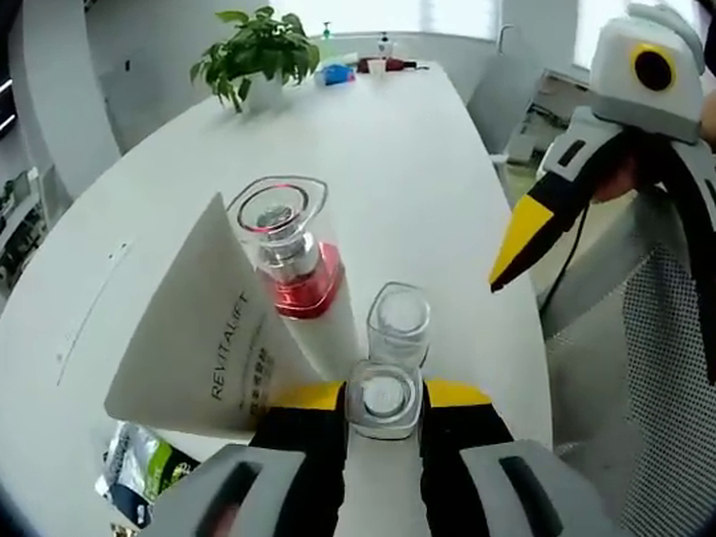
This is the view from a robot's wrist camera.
Input: Estimate the camera's range to point (444, 348).
[A] 23 cm
[B] 11 cm
Output: A
Input: Work out how far point (444, 348) is from point (407, 252).
[A] 6 cm
[B] 12 cm
Output: B
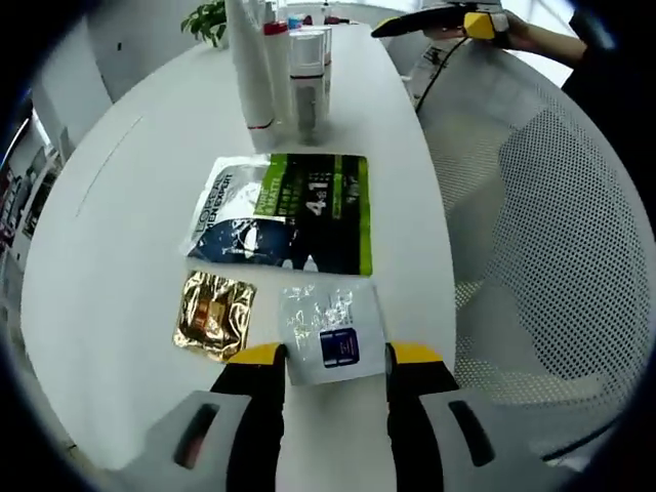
Input: Estimate the camera's range to point (436, 147).
[A] 23 cm
[B] 8 cm
[C] 4 cm
[D] 13 cm
Output: A
Input: Work out how far point (434, 97) is from point (360, 392).
[A] 36 cm
[B] 8 cm
[C] 17 cm
Output: A
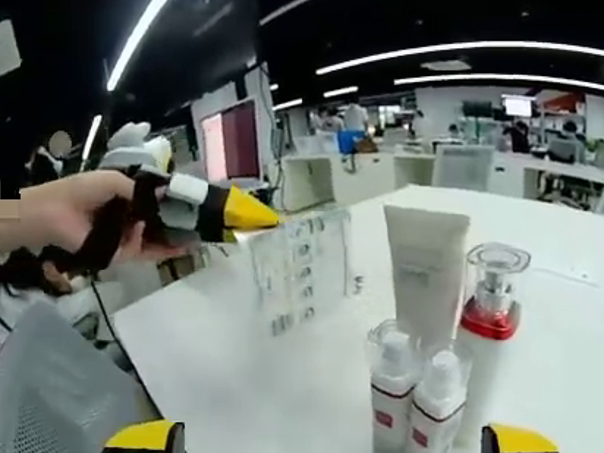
Input: Estimate the camera's range to point (531, 79).
[A] 651 cm
[B] 401 cm
Output: B
Input: Work out how far point (321, 365) is from point (425, 329).
[A] 16 cm
[B] 7 cm
[C] 11 cm
Output: A
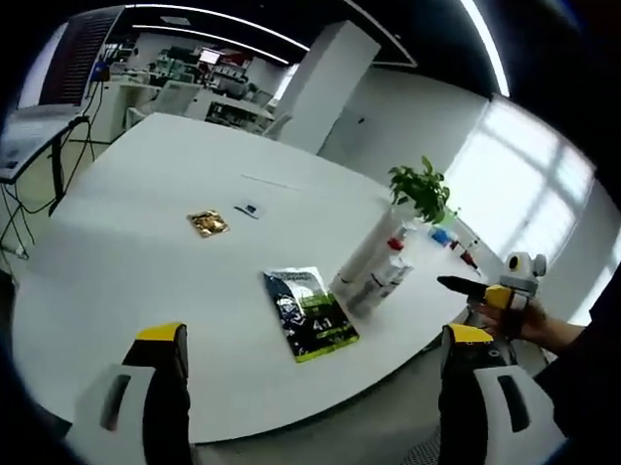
Input: Estimate the camera's range to point (145, 319).
[A] 17 cm
[B] 30 cm
Output: A
Input: Work out how far point (331, 351) is from point (242, 116).
[A] 331 cm
[B] 606 cm
[C] 1107 cm
Output: A
